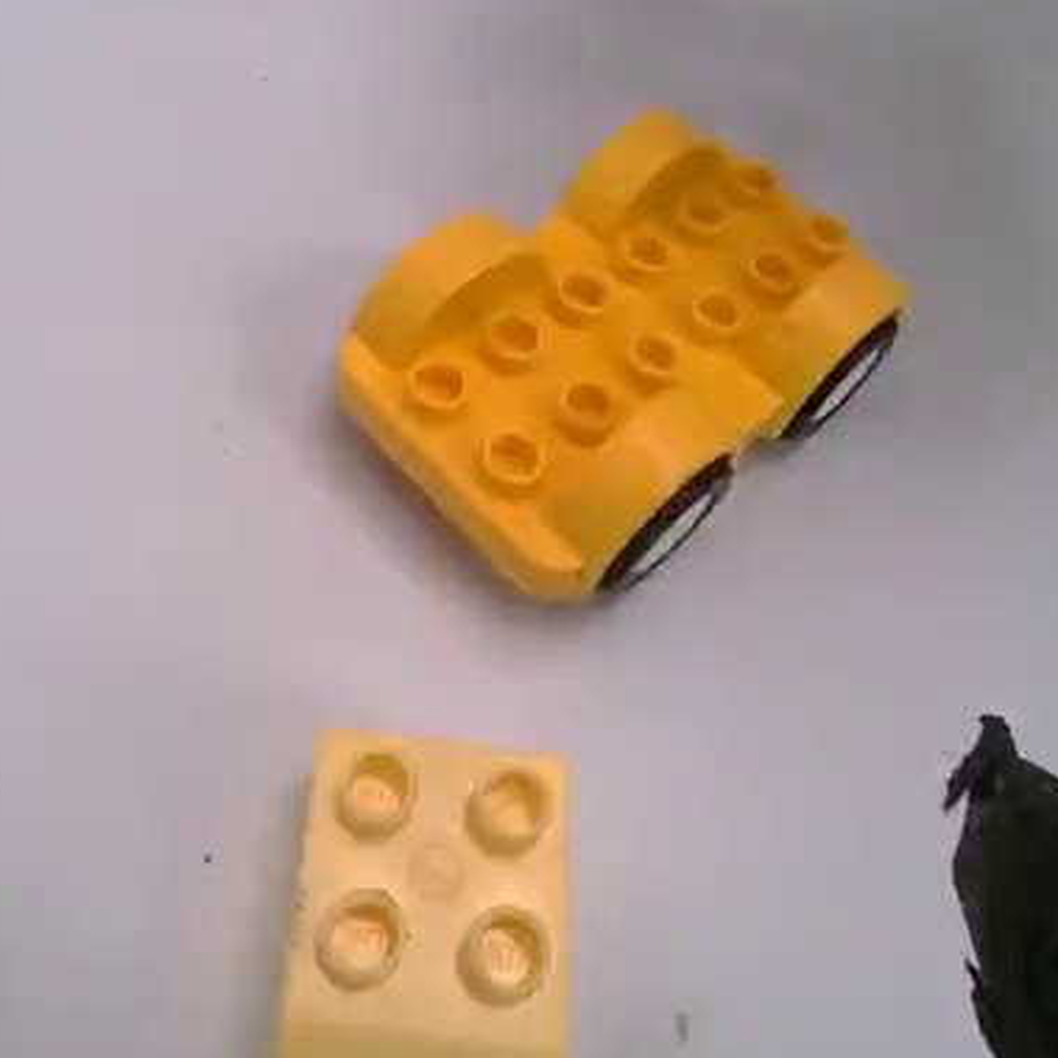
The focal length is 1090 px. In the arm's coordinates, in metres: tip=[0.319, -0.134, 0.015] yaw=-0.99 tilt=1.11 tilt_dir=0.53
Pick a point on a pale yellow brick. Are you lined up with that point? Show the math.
Pale yellow brick: at (431, 877)
Going straight down, the gripper lands at: (405, 918)
Offset right in the picture ≈ 0.003 m
Offset up in the picture ≈ 0.005 m
Picture right, in the arm's axes = (cos(yaw), sin(yaw)) = (cos(-0.99), sin(-0.99)) = (0.549, -0.836)
Picture up, in the arm's axes = (-sin(yaw), cos(yaw)) = (0.836, 0.549)
Move = offset right × picture right + offset up × picture up = 0.003 × (0.549, -0.836) + 0.005 × (0.836, 0.549) = (0.006, 0.000) m
New position = tip + move = (0.319, -0.134) + (0.006, 0.000) = (0.325, -0.134) m
Length of the move = √(0.006² + 0.000²) = 0.006 m
Lined up (within 0.02 m)? 0.006 < 0.02, so yes
